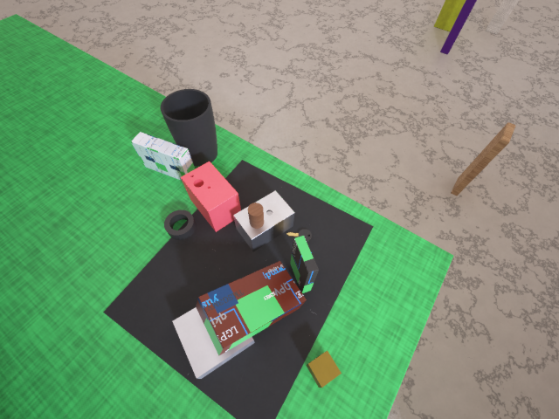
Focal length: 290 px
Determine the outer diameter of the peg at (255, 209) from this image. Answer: 1 inch.
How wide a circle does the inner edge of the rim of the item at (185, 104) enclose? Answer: 3 inches.
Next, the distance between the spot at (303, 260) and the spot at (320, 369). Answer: 6 inches.
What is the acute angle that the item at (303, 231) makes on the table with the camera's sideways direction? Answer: 15°.
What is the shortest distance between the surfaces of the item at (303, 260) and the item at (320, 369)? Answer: 4 inches.
